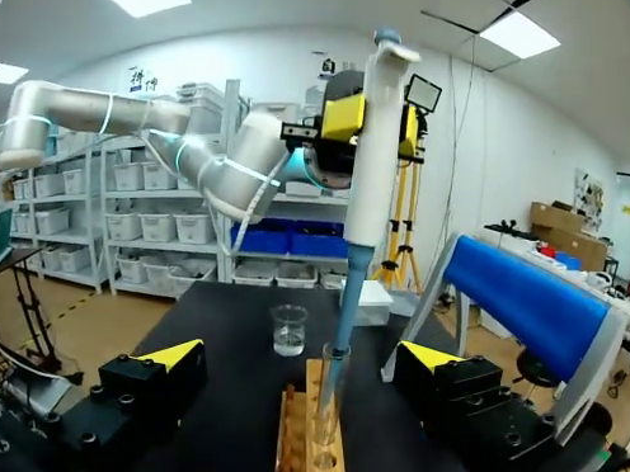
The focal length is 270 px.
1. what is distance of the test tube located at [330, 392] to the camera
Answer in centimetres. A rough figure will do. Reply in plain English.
The z-distance from the camera to the test tube located at [330, 392] is 18 cm.
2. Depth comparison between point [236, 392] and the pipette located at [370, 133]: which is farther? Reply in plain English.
Comparing the pipette located at [370, 133] and point [236, 392], the more distant object is point [236, 392].
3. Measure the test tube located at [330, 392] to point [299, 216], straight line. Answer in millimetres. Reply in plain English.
Going straight from the test tube located at [330, 392] to point [299, 216] covers 2269 mm.
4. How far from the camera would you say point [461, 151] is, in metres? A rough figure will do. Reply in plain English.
The distance from the camera to point [461, 151] is 2.35 m.
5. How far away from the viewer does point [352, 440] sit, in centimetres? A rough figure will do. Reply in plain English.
Point [352, 440] is at a depth of 28 cm.
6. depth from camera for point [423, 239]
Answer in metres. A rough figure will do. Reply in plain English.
The estimated depth of point [423, 239] from the camera is 2.49 m.
